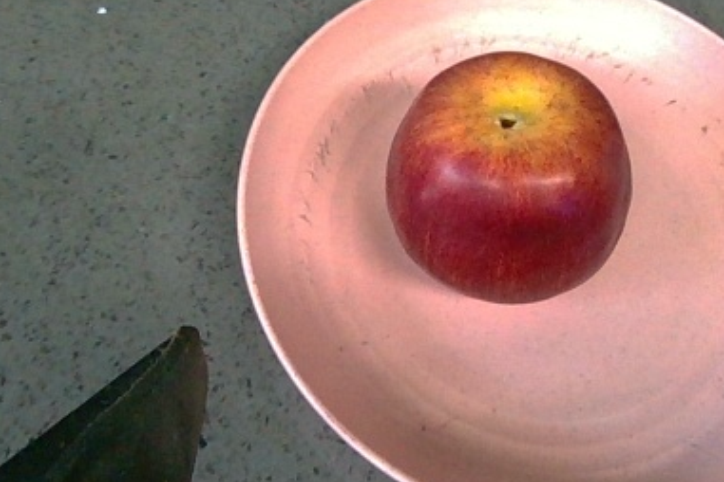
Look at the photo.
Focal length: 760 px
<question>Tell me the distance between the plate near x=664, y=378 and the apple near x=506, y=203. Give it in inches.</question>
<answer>3.7 in</answer>
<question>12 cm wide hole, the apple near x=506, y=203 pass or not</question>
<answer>Yes</answer>
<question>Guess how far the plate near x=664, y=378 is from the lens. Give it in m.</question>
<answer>0.259 m</answer>
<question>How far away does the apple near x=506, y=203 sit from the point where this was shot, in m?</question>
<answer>0.214 m</answer>
